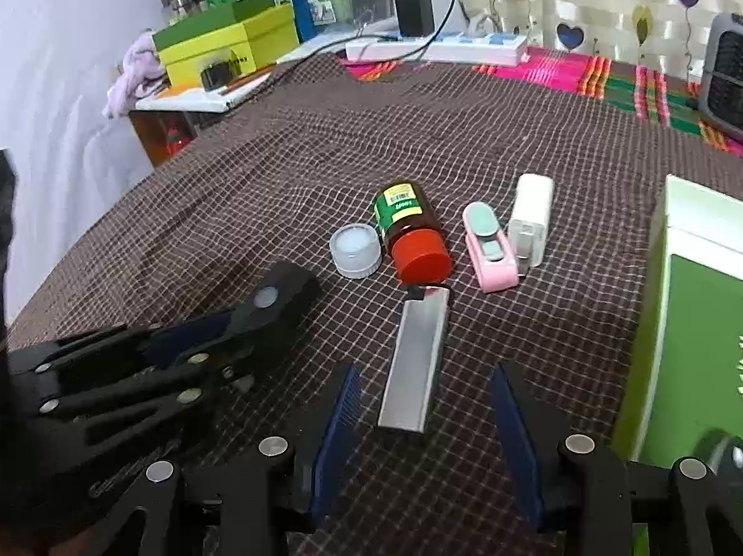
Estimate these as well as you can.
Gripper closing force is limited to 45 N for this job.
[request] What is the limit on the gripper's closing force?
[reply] 45 N
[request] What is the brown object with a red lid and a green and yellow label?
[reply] a small bottle
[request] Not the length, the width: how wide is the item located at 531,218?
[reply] 2.0 centimetres
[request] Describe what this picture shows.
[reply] A gripper with black and blue fingers is over a dark checked cloth holding a flat silver bar, a small bottle and other little items, with boxes and a power strip around the edges.
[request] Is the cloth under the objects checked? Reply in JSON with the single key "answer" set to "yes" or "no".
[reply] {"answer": "yes"}
